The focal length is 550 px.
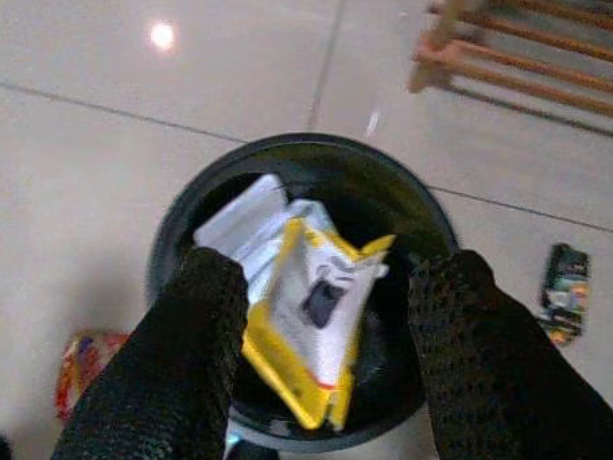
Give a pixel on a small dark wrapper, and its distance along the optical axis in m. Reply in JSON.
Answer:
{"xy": [562, 290], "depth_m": 0.670}

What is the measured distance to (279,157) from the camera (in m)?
0.48

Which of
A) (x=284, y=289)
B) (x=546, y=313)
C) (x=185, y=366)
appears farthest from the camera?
(x=546, y=313)

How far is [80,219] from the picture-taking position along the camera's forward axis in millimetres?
692

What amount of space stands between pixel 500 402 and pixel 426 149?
27.27 inches

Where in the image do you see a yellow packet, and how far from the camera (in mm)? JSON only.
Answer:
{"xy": [310, 316], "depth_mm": 484}

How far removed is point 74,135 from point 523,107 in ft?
2.00

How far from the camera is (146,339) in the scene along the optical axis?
70 millimetres

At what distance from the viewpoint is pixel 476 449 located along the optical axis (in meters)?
0.07

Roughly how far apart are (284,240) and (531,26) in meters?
0.53

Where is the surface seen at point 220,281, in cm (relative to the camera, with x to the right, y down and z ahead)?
(-1.4, 0.9, 9.0)

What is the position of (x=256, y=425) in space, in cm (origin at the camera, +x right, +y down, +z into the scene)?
(-4.1, 16.0, 44.1)

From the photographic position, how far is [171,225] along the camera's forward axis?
0.44 metres

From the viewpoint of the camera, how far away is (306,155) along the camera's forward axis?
0.48m

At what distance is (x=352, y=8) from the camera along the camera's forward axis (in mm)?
785

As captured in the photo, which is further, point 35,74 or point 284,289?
point 35,74

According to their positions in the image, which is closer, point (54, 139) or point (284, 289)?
point (284, 289)

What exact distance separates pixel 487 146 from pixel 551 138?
9.0 centimetres

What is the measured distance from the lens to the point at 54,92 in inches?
28.88
